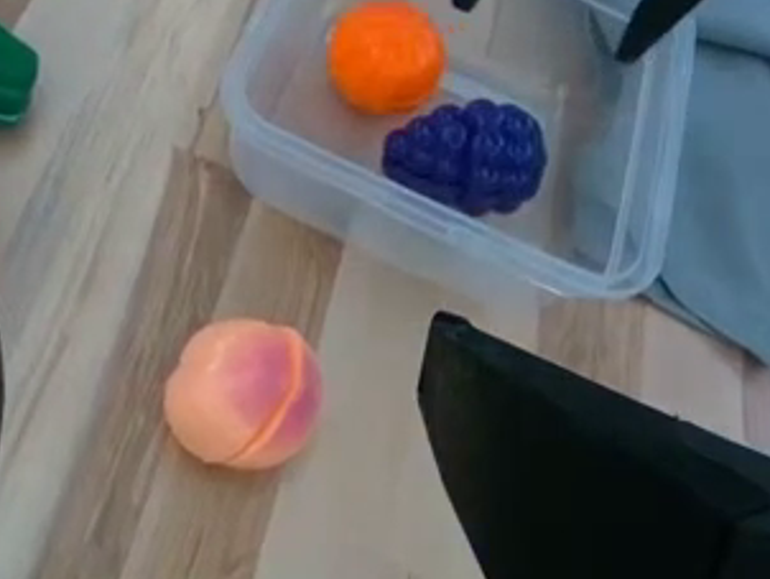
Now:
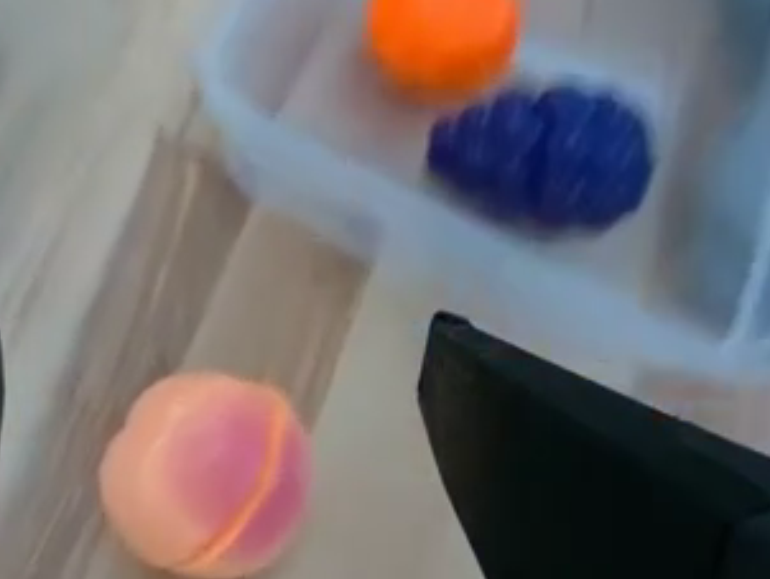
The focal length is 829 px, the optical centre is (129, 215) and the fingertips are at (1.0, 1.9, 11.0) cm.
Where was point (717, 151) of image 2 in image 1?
[589, 150]
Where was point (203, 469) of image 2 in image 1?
[247, 384]
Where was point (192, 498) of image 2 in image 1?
[238, 407]
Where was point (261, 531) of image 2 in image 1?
[291, 428]
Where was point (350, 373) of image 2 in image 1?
[337, 317]
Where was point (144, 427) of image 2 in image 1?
[197, 359]
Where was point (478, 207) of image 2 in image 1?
[423, 194]
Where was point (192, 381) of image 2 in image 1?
[229, 325]
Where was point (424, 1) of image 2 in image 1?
[372, 43]
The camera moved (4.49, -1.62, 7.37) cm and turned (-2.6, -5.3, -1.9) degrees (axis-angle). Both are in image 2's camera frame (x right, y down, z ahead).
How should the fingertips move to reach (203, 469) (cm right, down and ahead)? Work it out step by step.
In image 1: (247, 384)
Lens distortion: small
With the camera's turn undone = (247, 384) rotated by (2.6, 5.3, 1.9) degrees = (320, 353)
Shift in x = 320 − 203 = 117 px
Pixels from centre = 320 − 129 = 191 px
Depth = (focal length × move right − pixels from centre × move ahead) / shift = (829 × 4.49 − 191 × 7.37) / 117 = (3722.21 − 1407.67) / 117 = 2314.54 / 117 = 19.8 cm
Right of the camera = (x − centre x) × depth / focal length = (203 − 129) × 19.8 / 829 = 1.8 cm
Down from the camera = (y − centre y) × depth / focal length = (469 − 215) × 19.8 / 829 = 6.1 cm
Offset = (right, down, depth) − fingertips = (1.8, 6.1, 19.8) − (1.0, 1.9, 11.0) = (0.8, 4.2, 8.8) cm
Is that point where the fingertips would close? no
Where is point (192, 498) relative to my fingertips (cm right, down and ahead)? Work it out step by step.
In image 1: (238, 407)
Lens distortion: small
With the camera's turn undone = (238, 407) rotated by (2.6, 5.3, 1.9) degrees = (310, 375)
Shift in y = 375 − 498 = -123 px
Pixels from centre = 375 − 215 = 160 px
Depth = (focal length × move down − pixels from centre × move ahead) / shift = (829 × (-1.62) − 160 × 7.37) / (-123) = (-1342.98 − 1179.2) / (-123) = -2522.18 / (-123) = 20.5 cm
Right of the camera = (x − centre x) × depth / focal length = (192 − 129) × 20.5 / 829 = 1.6 cm
Down from the camera = (y − centre y) × depth / focal length = (498 − 215) × 20.5 / 829 = 7.0 cm
Offset = (right, down, depth) − fingertips = (1.6, 7.0, 20.5) − (1.0, 1.9, 11.0) = (0.6, 5.1, 9.5) cm
Is that point where the fingertips would close? no
